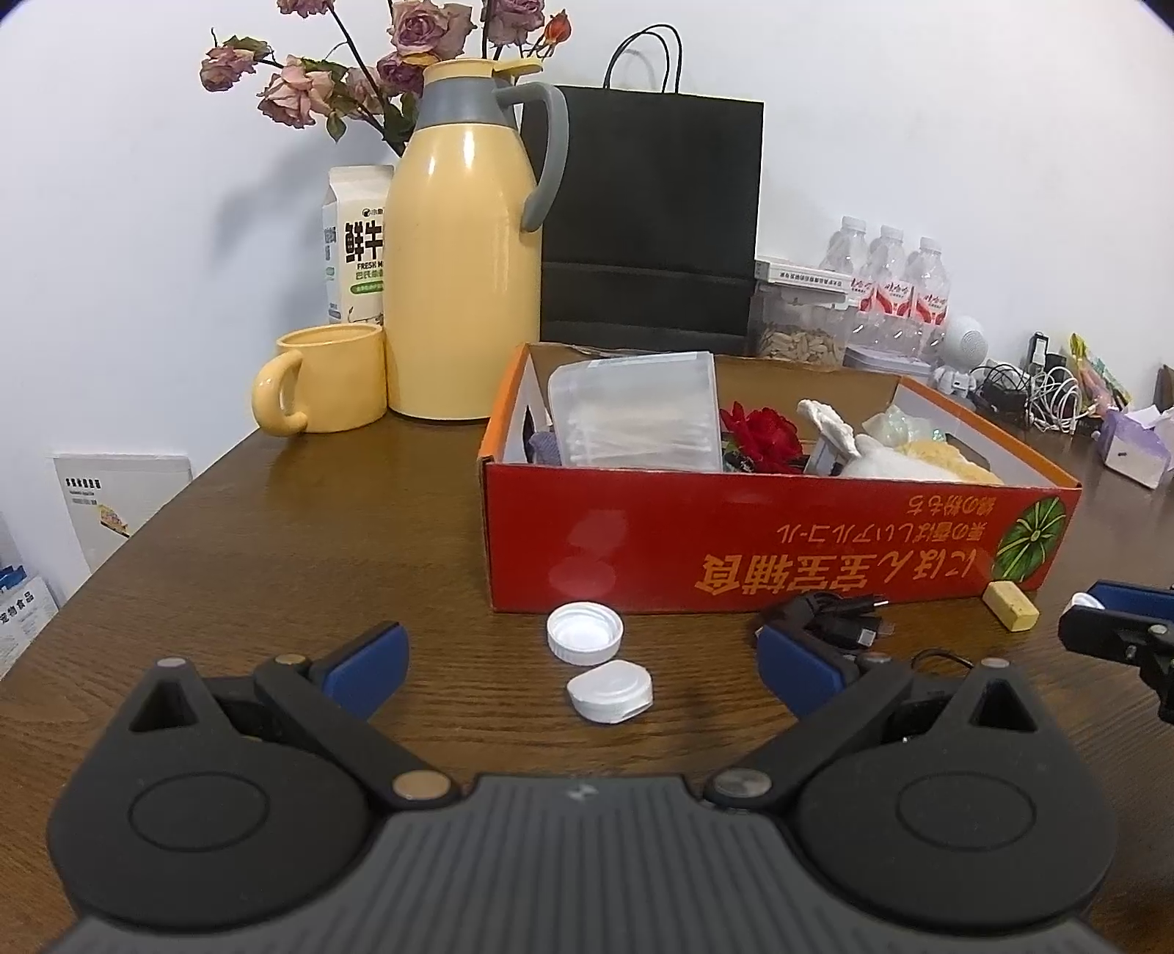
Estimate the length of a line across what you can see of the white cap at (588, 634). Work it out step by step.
Actual span ≈ 2.9 cm
Endpoints: (547, 634), (621, 634)
Span in the image = 621 − 547 = 74 px
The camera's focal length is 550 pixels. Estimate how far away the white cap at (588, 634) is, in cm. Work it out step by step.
Distance from the camera = focal length × actual span / span in the image = 550 × 2.9 / 74 = 21.6 cm
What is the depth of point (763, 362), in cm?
41.3
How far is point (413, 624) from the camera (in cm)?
22.4
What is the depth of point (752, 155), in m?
0.474
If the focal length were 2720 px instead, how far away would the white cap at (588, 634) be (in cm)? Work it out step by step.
Distance from the camera = focal length × actual span / span in the image = 2720 × 2.9 / 74 = 106.6 cm
